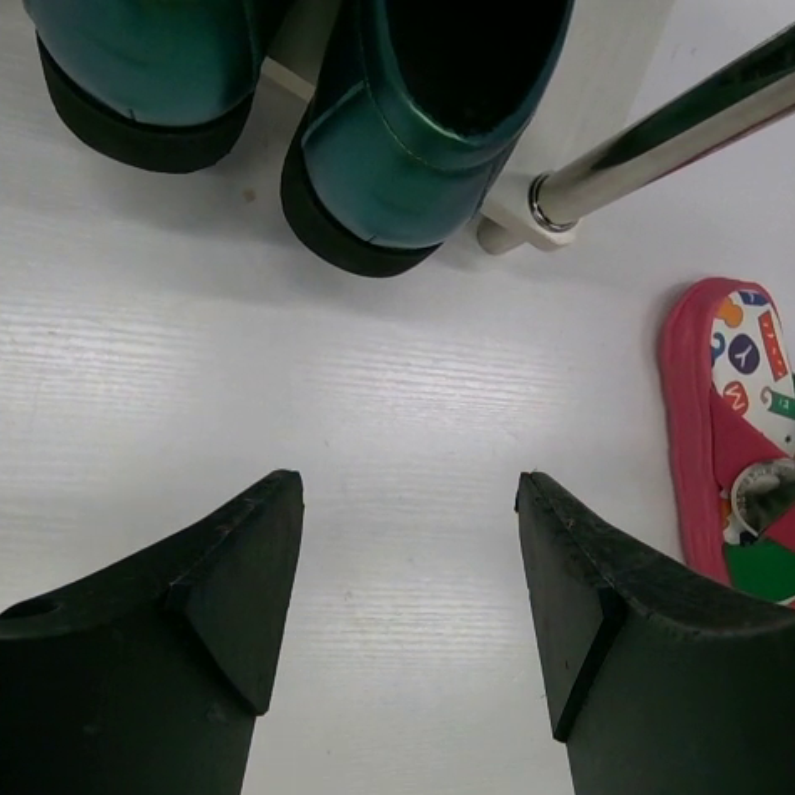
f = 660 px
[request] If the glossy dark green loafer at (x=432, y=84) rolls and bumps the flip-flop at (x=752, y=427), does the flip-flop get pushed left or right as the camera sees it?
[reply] right
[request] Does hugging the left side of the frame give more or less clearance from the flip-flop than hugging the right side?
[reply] more
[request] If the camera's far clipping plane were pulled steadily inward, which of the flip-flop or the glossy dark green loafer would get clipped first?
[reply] the flip-flop
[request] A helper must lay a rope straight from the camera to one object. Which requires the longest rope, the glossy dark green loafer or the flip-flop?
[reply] the flip-flop
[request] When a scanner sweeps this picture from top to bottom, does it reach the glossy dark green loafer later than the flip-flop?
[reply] no
